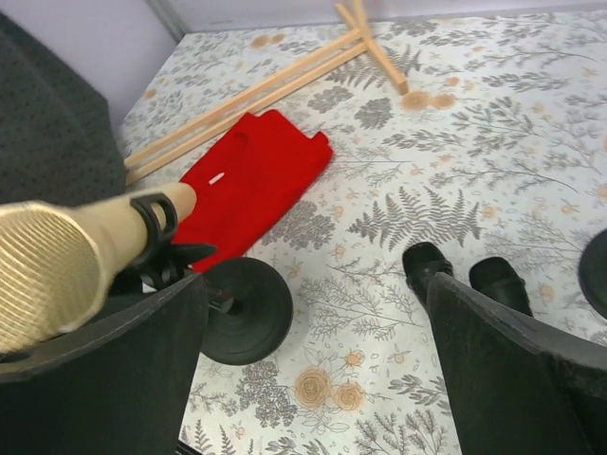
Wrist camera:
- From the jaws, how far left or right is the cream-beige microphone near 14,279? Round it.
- 0.09 m to the left, roughly.
